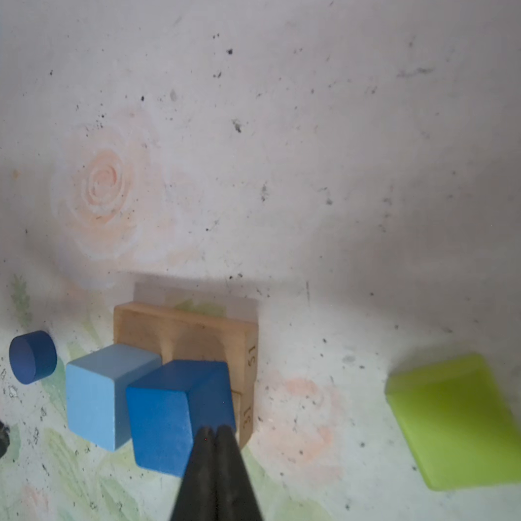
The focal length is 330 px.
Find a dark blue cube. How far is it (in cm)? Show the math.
Position in the image: (182, 399)
Endpoints: (130, 424), (233, 411)
Span in the image = √((233 − 130)² + (424 − 411)²) = 104 px
Physical span ≈ 4.0 cm
Depth = focal length × physical span / span in the image = 330 × 4.0 / 104 = 12.7 cm
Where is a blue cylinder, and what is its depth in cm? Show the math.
Position in the image: (31, 347)
Endpoints: (10, 364), (55, 349)
Span in the image = √((55 − 10)² + (364 − 349)²) = 47 px
Physical span ≈ 3.1 cm
Depth = focal length × physical span / span in the image = 330 × 3.1 / 47 = 21.8 cm
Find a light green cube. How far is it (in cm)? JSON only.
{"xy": [465, 438], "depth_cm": 9.9}
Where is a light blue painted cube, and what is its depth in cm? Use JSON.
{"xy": [100, 374], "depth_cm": 13.4}
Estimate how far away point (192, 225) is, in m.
0.161
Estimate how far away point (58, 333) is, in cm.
21.9
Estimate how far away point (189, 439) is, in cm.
11.5
